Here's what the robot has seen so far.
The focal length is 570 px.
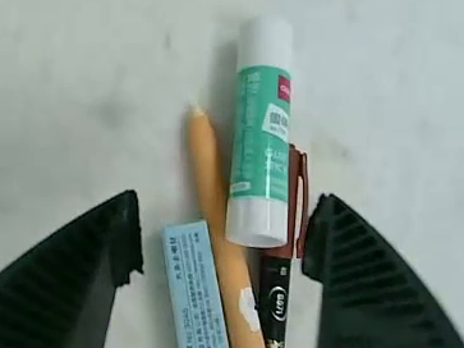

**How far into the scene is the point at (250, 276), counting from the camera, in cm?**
22.4 centimeters

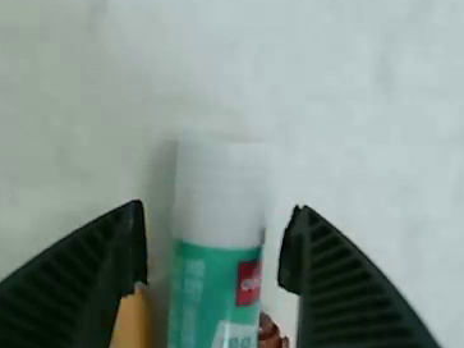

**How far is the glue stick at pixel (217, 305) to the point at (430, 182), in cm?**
7.2 centimeters

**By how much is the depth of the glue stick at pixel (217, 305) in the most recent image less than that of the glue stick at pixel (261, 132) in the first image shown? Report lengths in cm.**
8.7 centimeters

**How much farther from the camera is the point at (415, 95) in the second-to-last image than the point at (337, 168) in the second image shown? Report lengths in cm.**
8.9 centimeters

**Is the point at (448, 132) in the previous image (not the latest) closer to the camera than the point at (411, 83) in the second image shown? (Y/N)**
N

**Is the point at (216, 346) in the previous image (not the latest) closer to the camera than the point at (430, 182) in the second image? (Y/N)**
N

